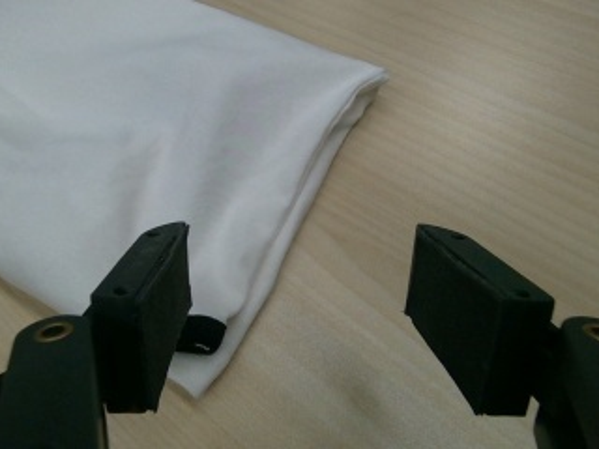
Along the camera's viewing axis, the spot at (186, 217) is 6.8 in out.
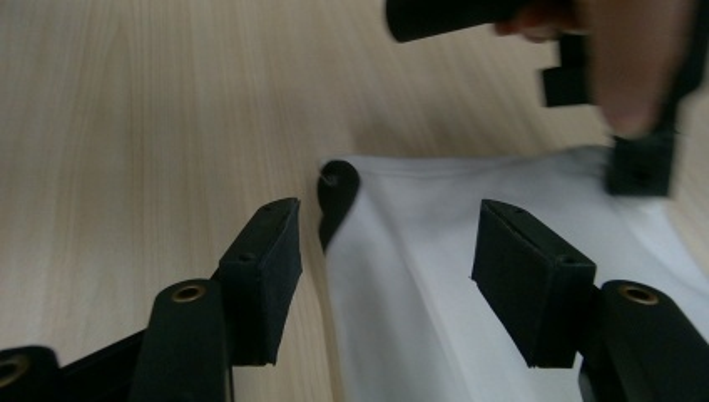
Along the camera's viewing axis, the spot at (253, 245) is 3.0 in out.
